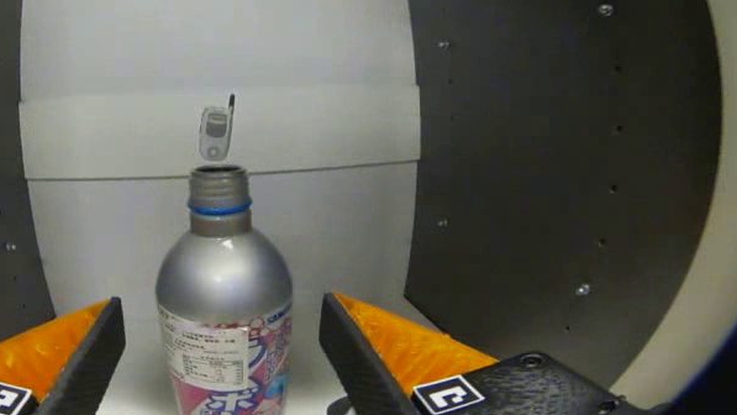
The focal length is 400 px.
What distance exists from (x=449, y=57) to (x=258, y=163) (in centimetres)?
17.8

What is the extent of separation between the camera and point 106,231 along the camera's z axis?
0.270 m

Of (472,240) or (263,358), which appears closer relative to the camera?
(263,358)

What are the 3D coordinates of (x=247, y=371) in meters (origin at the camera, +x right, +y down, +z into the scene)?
(-0.045, 0.082, 0.154)

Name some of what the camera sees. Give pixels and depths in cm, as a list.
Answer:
- pale back panel (221, 40): 26.3 cm
- bottle (224, 311): 13.9 cm

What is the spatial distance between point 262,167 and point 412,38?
18.5 cm

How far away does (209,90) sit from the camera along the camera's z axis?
10.62 inches

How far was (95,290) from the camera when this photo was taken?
11.08 inches

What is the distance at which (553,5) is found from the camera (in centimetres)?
17.6

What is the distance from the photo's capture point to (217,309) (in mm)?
138

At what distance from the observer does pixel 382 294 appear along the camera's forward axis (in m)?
0.387

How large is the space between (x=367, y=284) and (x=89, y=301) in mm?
257

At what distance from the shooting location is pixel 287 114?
297 millimetres

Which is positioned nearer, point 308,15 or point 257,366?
point 257,366

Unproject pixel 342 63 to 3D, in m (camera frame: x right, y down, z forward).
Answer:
(-0.017, -0.132, 0.304)

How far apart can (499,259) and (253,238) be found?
0.182 m

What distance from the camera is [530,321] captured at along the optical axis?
235mm

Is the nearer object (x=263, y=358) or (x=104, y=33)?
(x=263, y=358)
